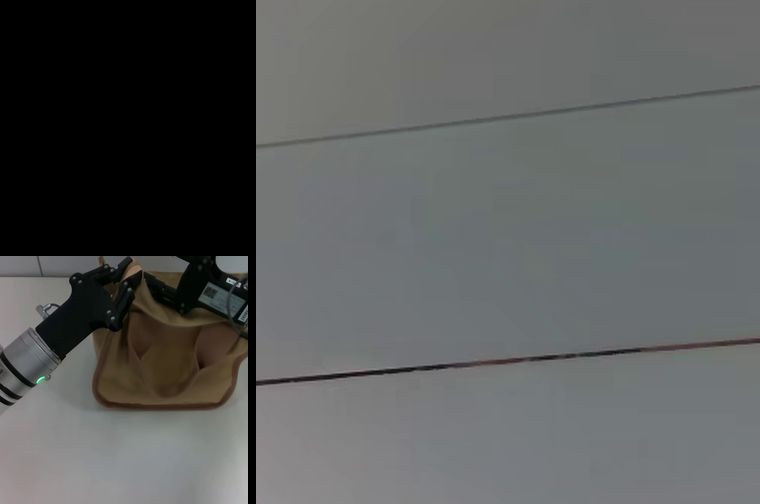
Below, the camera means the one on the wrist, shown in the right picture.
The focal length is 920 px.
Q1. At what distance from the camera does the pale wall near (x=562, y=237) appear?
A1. 67.2 cm

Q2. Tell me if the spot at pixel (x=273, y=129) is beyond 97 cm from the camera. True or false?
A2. false

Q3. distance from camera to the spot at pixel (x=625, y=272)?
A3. 72.4 cm

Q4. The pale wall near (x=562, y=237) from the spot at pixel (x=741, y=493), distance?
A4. 30.7 cm

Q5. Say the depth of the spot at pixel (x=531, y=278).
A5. 73.8 cm

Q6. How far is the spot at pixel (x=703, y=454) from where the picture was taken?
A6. 82.3 cm

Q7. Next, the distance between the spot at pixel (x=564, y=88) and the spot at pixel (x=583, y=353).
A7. 42.0 cm

